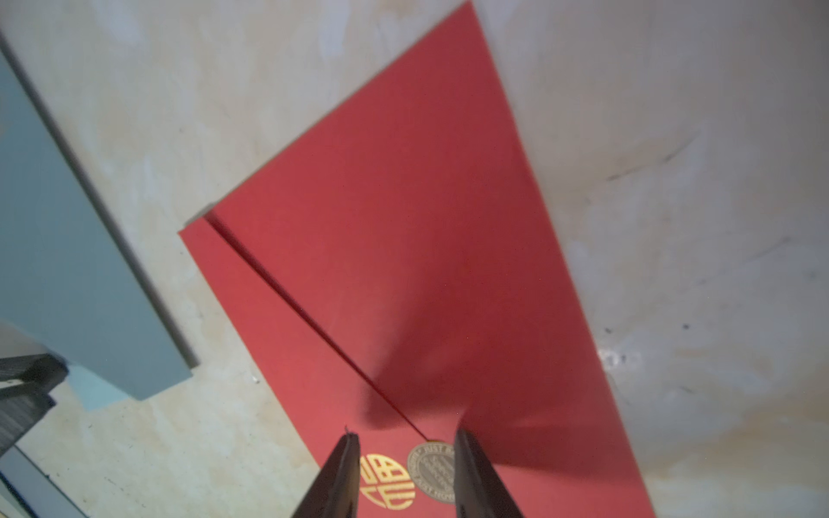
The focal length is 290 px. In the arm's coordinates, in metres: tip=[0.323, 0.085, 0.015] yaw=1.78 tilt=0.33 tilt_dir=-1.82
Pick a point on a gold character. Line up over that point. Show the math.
Gold character: pixel (385, 486)
Spot straight below the gripper: (412, 434)
Offset right in the image ≈ -0.010 m
Offset up in the image ≈ -0.029 m
Image right, in the arm's axes = (cos(yaw), sin(yaw)) = (cos(1.78), sin(1.78)) = (-0.208, 0.978)
Image up, in the arm's axes = (-sin(yaw), cos(yaw)) = (-0.978, -0.208)
Move = offset right * image right + offset up * image up = -0.010 * (-0.208, 0.978) + (-0.029) * (-0.978, -0.208) = (0.030, -0.004) m
Target = tip + move = (0.323, 0.085) + (0.030, -0.004) = (0.353, 0.081) m
Length of the move = sqrt(0.030^2 + (-0.004)^2) = 0.030 m
Lined up before moving (within 0.02 m)? 0.030 >= 0.02, so no
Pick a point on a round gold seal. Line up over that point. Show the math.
Round gold seal: pixel (431, 470)
Spot straight below the gripper: (412, 434)
Offset right in the image ≈ 0.007 m
Offset up in the image ≈ -0.014 m
Image right, in the arm's axes = (cos(yaw), sin(yaw)) = (cos(1.78), sin(1.78)) = (-0.208, 0.978)
Image up, in the arm's axes = (-sin(yaw), cos(yaw)) = (-0.978, -0.208)
Move = offset right * image right + offset up * image up = 0.007 * (-0.208, 0.978) + (-0.014) * (-0.978, -0.208) = (0.012, 0.010) m
Target = tip + move = (0.323, 0.085) + (0.012, 0.010) = (0.335, 0.095) m
Length of the move = sqrt(0.012^2 + 0.010^2) = 0.016 m
Lined up before moving (within 0.02 m)? 0.016 < 0.02, so yes
